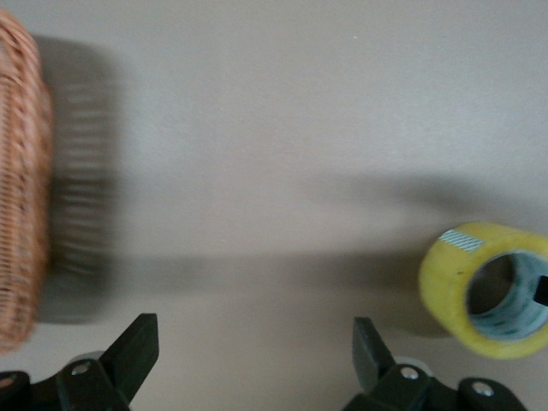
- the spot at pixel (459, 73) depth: 284 mm.
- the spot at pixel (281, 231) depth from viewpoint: 299 mm.
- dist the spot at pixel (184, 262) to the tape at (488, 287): 290 mm.
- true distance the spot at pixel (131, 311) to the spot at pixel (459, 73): 361 mm.
